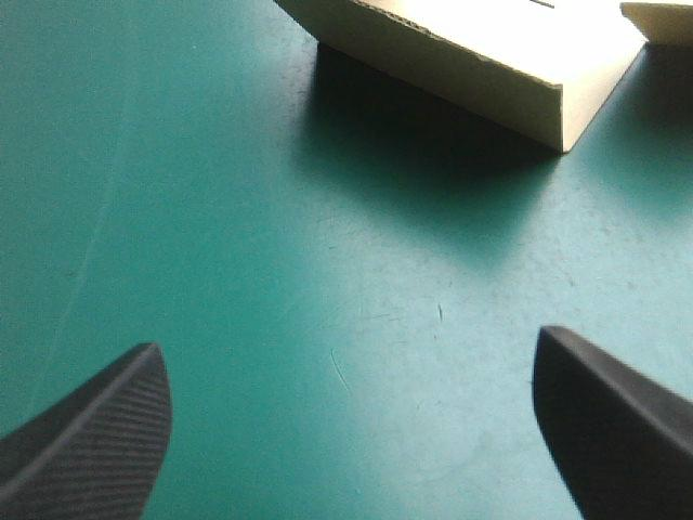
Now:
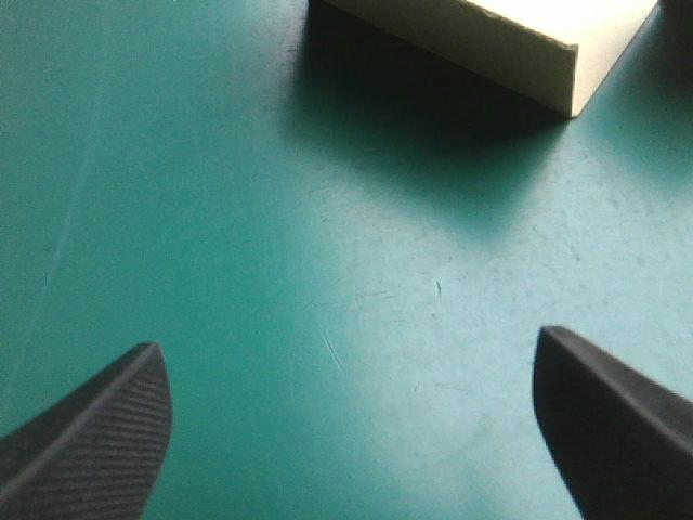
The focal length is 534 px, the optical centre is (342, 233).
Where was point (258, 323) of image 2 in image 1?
[268, 344]
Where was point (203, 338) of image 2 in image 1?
[215, 358]
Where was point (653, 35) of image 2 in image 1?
[639, 77]
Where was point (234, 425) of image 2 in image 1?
[244, 441]
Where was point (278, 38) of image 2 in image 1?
[290, 81]
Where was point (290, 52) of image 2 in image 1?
[300, 93]
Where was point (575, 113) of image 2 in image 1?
[567, 148]
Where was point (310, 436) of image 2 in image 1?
[317, 452]
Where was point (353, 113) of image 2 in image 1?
[359, 148]
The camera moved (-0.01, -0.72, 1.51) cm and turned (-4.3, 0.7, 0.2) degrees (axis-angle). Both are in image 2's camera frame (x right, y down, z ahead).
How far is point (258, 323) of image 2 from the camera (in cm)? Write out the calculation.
Match in image 1: (268, 344)
Lens distortion: small
Corrected for the turn = (268, 344) rotated by (4.3, -0.7, -0.2) degrees = (263, 303)
Parallax in y = 303 - 323 = -20 px
Pixels from centre = 303 - 233 = 70 px
Depth = (focal length * move down - pixels from centre * move ahead) / parallax = (534 * (-0.72) - 70 * 1.51) / (-20) = (-384.48 - 105.7) / (-20) = -490.18 / (-20) = 24.5 cm
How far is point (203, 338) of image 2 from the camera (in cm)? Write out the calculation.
Match in image 1: (215, 358)
Lens distortion: small
Corrected for the turn = (215, 358) rotated by (4.3, -0.7, -0.2) degrees = (210, 317)
Parallax in y = 317 - 338 = -21 px
Pixels from centre = 317 - 233 = 84 px
Depth = (focal length * move down - pixels from centre * move ahead) / parallax = (534 * (-0.72) - 84 * 1.51) / (-21) = (-384.48 - 126.84) / (-21) = -511.32 / (-21) = 24.3 cm
